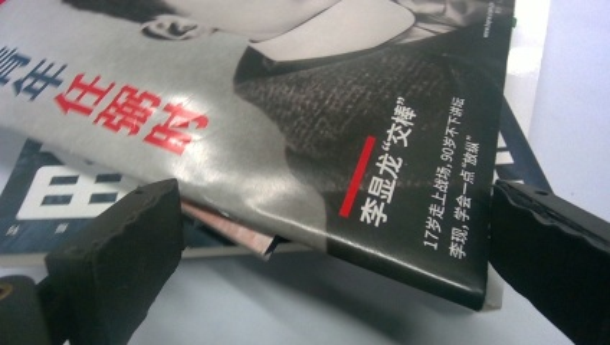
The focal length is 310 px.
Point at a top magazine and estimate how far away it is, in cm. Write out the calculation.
Position in the image: (312, 108)
Edge pixels: (78, 154), (495, 154)
Apparent span = 495 - 78 = 417 px
Actual span ~ 13.0 cm
Distance = focal length * actual span / apparent span = 310 * 13.0 / 417 = 9.7 cm
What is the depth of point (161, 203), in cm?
7.3
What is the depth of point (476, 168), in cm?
8.7
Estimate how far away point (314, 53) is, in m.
0.11
